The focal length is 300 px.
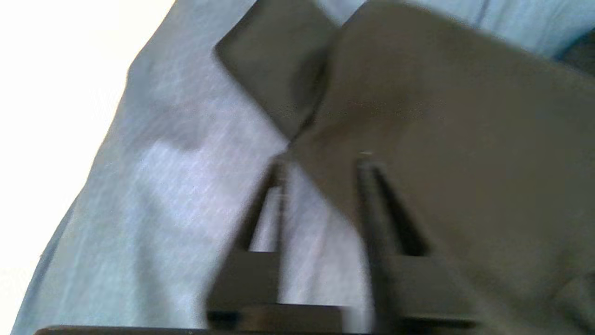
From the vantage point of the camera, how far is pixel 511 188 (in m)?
0.212

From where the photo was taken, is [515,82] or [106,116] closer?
[515,82]

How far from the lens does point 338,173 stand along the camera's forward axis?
0.209 m

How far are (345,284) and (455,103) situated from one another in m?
0.152

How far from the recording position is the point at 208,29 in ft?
0.734

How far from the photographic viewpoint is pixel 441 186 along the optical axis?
215 mm

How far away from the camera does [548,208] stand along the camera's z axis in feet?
0.691

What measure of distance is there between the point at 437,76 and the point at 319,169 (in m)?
0.104

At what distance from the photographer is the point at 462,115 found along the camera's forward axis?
8.32 inches

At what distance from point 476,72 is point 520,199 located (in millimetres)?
94

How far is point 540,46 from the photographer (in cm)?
22.4

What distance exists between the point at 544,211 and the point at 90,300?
322 millimetres

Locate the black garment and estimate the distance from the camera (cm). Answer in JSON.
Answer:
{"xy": [441, 116], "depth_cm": 21.2}

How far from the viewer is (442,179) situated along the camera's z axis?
0.705 ft

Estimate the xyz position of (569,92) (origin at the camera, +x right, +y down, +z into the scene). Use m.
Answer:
(0.186, -0.056, 0.203)

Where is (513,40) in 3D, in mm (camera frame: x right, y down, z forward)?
(161, -99, 220)
